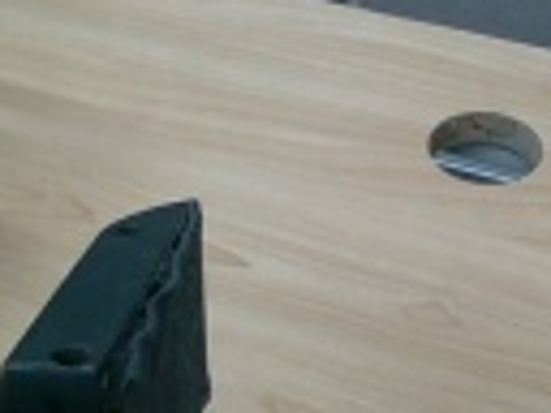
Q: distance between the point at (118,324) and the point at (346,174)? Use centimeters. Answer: Approximately 32.0cm
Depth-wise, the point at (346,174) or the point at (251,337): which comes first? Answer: The point at (251,337)
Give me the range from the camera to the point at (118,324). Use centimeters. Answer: Approximately 7.7cm
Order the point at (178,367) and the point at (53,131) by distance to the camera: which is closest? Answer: The point at (178,367)
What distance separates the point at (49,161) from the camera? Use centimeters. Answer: Approximately 41.5cm
